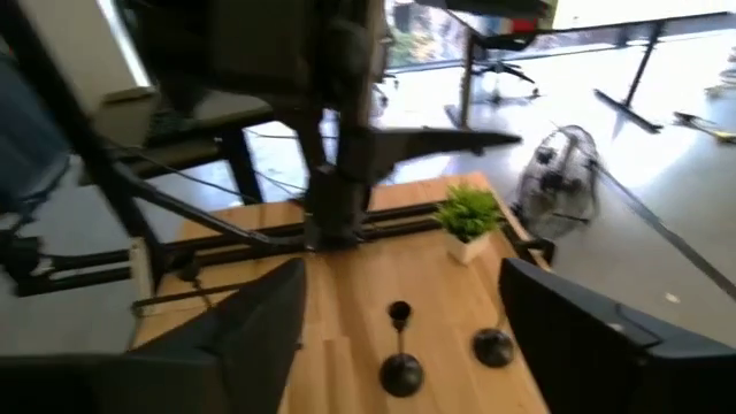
(1) What's the depth of pixel (39, 174) in this frame? Roughly is fine. Reply in plain English.
Solution: Close to 8 feet.
(2) Are the camera and pixel (32, 124) less than 21 feet apart? Reply YES or NO.
Solution: YES
(3) Along the camera's viewing axis, how much farther is pixel (567, 78) than pixel (292, 163)? Roughly is fine. Reply in plain English.
Solution: Looks like 3 feet.
(4) Tell me the distance from the viewpoint to pixel (516, 177). Roughly is fine. Reply in plain English.
Solution: Depth: 8 feet.
(5) Give me the range from the camera to pixel (524, 158). Roughly is fine. Reply in plain English.
Solution: Maybe 8 feet.
